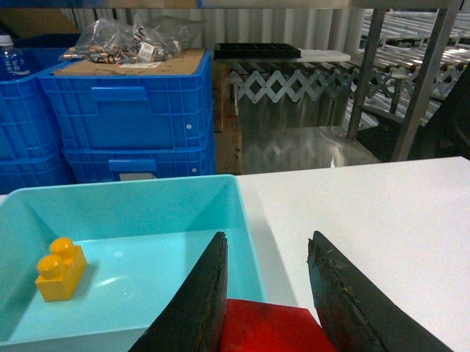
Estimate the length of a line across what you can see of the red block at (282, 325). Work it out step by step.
True span ≈ 2.6 cm
Endpoints: (223, 325), (319, 325)
Apparent span = 319 − 223 = 96 px
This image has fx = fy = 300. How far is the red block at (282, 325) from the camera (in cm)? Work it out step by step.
Distance = focal length × true span ÷ apparent span = 300 × 2.6 ÷ 96 = 8.1 cm
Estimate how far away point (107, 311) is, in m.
0.359
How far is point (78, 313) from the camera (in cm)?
35.6
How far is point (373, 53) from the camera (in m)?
1.263
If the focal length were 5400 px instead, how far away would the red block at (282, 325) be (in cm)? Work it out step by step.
Distance = focal length × true span ÷ apparent span = 5400 × 2.6 ÷ 96 = 146.2 cm
